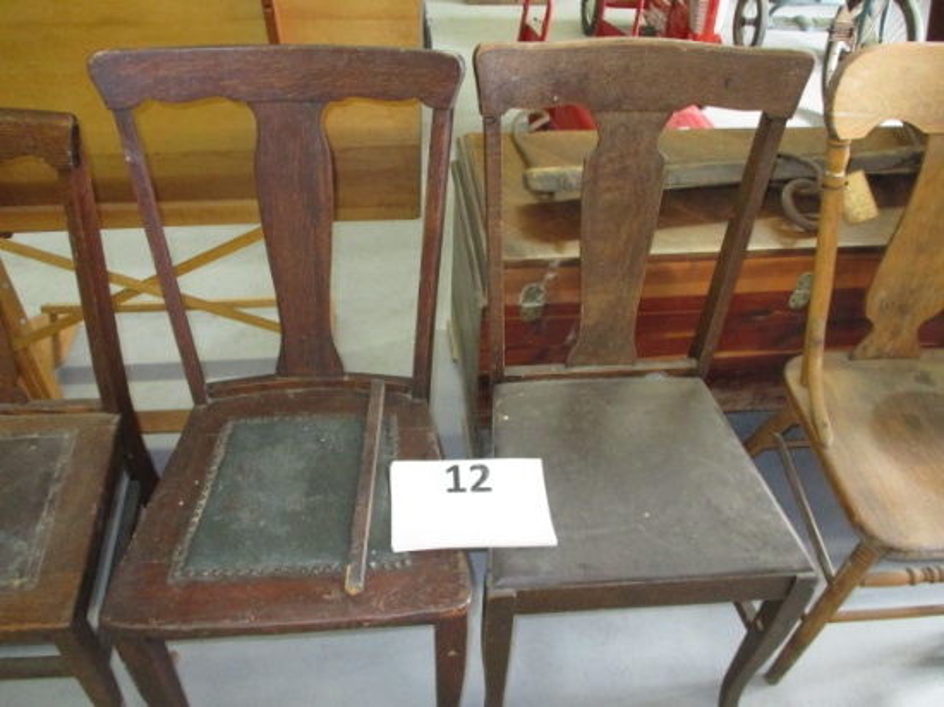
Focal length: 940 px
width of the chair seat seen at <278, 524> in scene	0.42 m
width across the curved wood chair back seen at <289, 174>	0.43 m
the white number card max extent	0.20 m
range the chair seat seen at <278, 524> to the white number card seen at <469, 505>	0.24 m
